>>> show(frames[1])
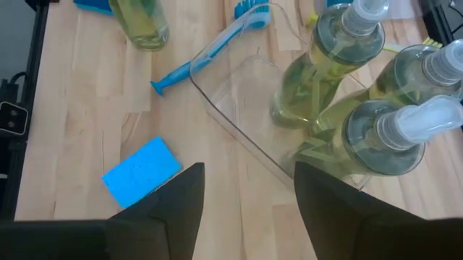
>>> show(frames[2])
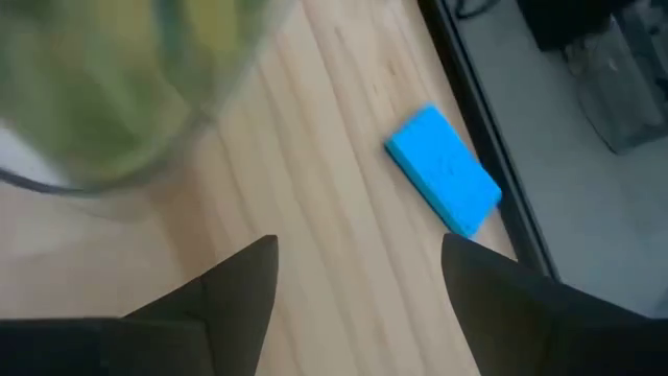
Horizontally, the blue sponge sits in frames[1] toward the left.
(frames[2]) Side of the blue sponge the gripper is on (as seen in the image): left
